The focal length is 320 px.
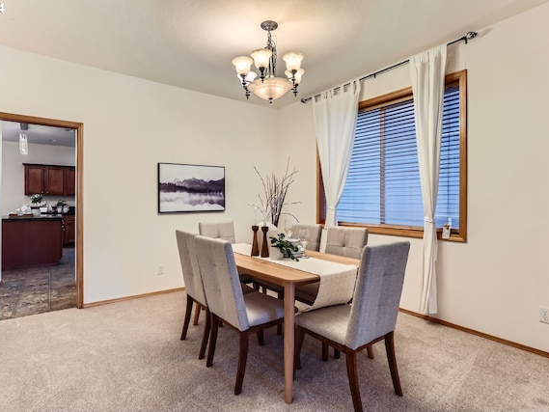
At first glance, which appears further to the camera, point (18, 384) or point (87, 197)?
point (87, 197)

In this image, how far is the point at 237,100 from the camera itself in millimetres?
4694

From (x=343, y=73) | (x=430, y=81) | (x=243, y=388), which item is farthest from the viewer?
(x=343, y=73)

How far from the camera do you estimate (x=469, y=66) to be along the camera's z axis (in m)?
2.91

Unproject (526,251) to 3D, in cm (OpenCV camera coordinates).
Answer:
(200, 36, 259)

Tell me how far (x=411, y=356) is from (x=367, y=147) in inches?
93.4

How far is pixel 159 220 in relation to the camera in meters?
4.04

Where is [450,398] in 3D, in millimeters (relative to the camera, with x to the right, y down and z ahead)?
(1048, 1147, 1936)

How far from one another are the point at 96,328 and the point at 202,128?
2703 millimetres

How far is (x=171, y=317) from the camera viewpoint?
10.5 ft

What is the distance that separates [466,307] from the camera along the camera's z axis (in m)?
2.94

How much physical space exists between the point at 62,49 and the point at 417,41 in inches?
133

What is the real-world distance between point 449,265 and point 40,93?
4393mm

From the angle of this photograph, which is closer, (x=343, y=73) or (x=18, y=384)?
(x=18, y=384)

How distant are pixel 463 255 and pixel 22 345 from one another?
12.6 feet

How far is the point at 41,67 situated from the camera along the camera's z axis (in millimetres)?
3233

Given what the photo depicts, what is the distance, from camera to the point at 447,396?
6.42ft

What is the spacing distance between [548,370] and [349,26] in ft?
9.75

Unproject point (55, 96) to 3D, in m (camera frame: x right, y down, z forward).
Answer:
(-2.29, -1.14, 3.32)

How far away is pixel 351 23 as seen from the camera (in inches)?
105

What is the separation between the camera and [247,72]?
262 cm

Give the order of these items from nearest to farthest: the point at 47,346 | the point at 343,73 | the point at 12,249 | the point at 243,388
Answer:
the point at 243,388, the point at 47,346, the point at 343,73, the point at 12,249
